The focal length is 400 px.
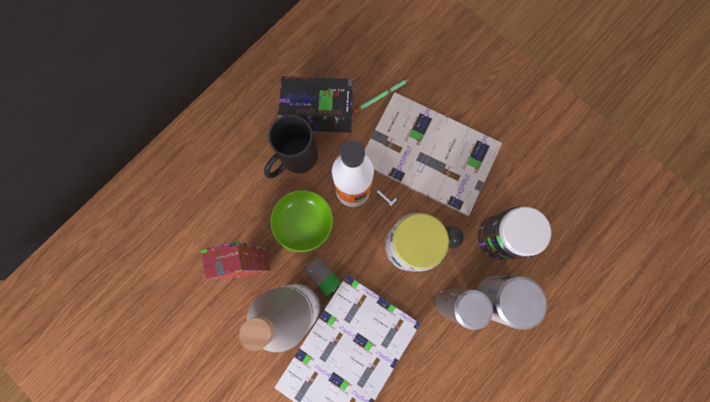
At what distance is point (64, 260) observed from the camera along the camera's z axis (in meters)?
0.689

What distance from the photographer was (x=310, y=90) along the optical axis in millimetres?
666

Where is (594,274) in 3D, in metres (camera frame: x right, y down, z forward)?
(0.410, 0.126, 0.688)

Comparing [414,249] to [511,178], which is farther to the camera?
[511,178]

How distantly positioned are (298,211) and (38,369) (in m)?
0.497

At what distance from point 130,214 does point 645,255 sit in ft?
2.954

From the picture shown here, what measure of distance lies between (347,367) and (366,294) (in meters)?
0.116

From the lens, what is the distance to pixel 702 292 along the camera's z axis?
68.3cm

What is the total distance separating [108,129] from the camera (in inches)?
30.45

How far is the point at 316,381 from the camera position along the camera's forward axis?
63.0 cm

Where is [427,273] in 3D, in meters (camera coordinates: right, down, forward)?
(0.124, 0.124, 0.687)

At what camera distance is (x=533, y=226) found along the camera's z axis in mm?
584

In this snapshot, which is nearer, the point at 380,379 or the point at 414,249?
the point at 414,249

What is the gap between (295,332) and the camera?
47.1 cm

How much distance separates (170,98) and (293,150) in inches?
13.17

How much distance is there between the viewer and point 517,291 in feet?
1.886

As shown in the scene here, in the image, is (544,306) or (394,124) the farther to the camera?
(394,124)
